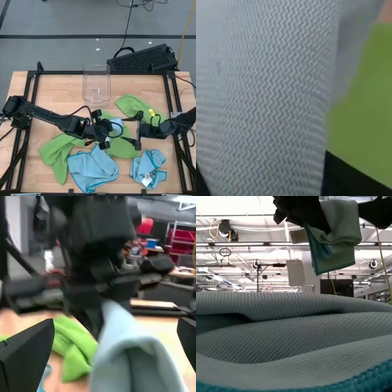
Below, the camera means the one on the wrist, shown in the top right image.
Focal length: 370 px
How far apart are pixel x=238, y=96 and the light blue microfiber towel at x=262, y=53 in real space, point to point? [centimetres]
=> ~0.9 centimetres.
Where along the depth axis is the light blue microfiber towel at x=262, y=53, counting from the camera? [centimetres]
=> ~6.4 centimetres.
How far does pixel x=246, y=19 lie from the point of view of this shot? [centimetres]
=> ~6.6 centimetres.
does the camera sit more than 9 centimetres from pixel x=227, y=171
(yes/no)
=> No.
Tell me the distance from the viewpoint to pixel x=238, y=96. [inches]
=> ~2.5 inches.
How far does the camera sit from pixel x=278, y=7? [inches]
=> ~2.6 inches.
